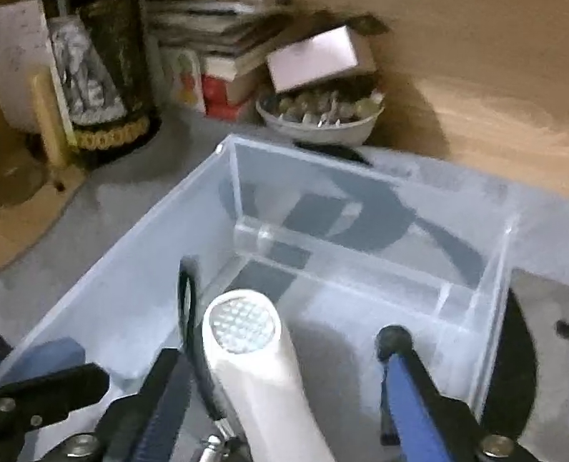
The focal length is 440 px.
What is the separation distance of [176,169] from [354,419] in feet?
0.783

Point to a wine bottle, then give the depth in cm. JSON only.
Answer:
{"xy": [94, 37], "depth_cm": 26.5}

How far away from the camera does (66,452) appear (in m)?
0.072

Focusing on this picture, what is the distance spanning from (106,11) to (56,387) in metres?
0.242

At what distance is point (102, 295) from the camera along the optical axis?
18.1cm

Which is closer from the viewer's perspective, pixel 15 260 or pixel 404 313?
pixel 404 313

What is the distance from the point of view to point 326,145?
34.3 centimetres

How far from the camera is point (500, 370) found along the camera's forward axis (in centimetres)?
21.2

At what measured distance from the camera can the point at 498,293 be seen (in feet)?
0.538

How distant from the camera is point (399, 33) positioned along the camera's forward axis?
355mm

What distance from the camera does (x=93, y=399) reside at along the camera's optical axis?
159mm

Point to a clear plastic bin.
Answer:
[441,244]

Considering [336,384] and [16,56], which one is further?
[16,56]

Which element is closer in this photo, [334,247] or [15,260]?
[334,247]

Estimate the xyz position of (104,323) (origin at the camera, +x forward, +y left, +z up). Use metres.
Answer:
(0.187, 0.082, -0.041)

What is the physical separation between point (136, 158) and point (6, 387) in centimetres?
22.7

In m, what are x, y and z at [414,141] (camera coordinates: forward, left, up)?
(0.409, -0.125, 0.088)

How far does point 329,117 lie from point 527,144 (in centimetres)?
18.7

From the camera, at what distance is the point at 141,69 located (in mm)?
310
